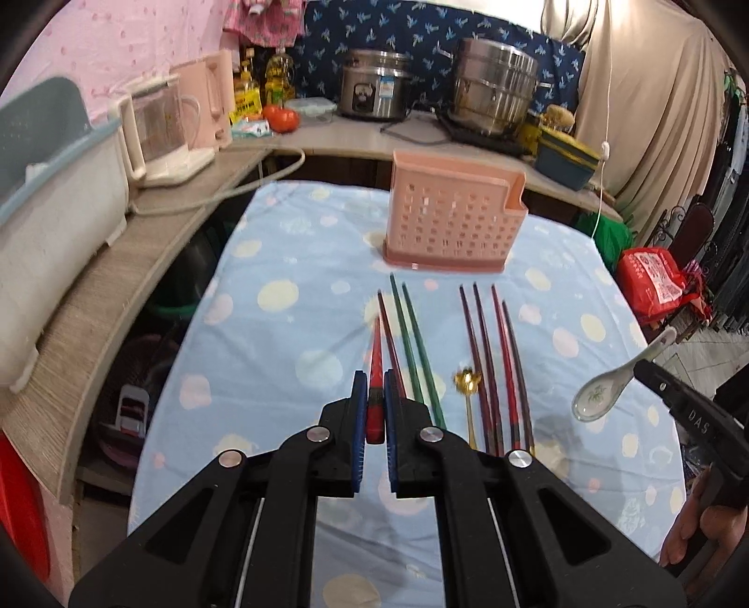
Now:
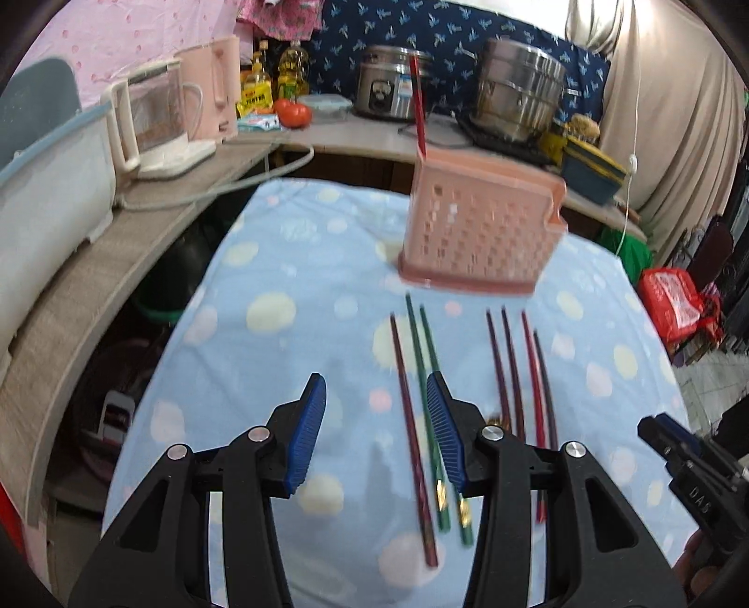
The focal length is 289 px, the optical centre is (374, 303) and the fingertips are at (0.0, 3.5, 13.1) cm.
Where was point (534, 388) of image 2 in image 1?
[503, 348]
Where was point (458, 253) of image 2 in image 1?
[432, 238]
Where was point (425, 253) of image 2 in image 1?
[404, 240]
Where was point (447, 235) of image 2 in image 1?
[421, 224]
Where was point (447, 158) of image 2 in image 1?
[416, 160]
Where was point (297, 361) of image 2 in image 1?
[303, 332]
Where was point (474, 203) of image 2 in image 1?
[442, 196]
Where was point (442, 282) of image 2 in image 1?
[421, 264]
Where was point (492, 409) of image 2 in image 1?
[465, 364]
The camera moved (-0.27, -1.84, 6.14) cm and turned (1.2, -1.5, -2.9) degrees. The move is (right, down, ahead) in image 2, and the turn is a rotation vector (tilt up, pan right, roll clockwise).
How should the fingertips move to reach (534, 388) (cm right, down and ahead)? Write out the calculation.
Same point in image 1: (503, 348)
Lens distortion: too large to triangulate
Depth: about 24.9 cm
Right of the camera: about 16.1 cm
Down from the camera: about 8.6 cm
Offset = (right, down, depth) - fingertips = (16.1, 8.6, 24.9) - (0.0, 3.5, 13.1) = (16.1, 5.1, 11.8) cm
Is that point where the fingertips would close? no
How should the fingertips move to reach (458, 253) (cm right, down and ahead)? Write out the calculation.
Same point in image 1: (432, 238)
Lens distortion: too large to triangulate
Depth: about 30.1 cm
Right of the camera: about 9.1 cm
Down from the camera: about -5.5 cm
Offset = (right, down, depth) - fingertips = (9.1, -5.5, 30.1) - (0.0, 3.5, 13.1) = (9.1, -9.0, 17.0) cm
Is that point where the fingertips would close? no
